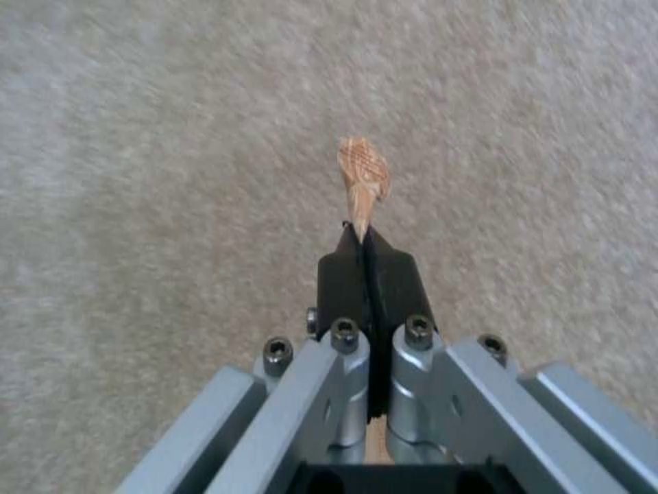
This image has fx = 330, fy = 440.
Prompt: What distance is pixel (251, 406) from the camera at, in mm?
Response: approximately 76 millimeters

Prompt: Where along the depth axis is pixel (205, 68), counting from the camera, in mm?
Response: approximately 251 millimeters

Prompt: How much farther away does pixel (203, 282) sit than pixel (423, 342), in mm?
Response: approximately 125 millimeters

Prompt: What's the camera depth reading for pixel (31, 296), in mm?
Response: approximately 220 millimeters

Prompt: How far is pixel (160, 267) from where the picture was taken, in mm?
Response: approximately 221 millimeters

Prompt: What is the depth value of pixel (78, 344), in mm?
Response: approximately 213 millimeters

Prompt: How far is it from pixel (203, 282) over to pixel (78, 344), in mm?
Response: approximately 85 millimeters

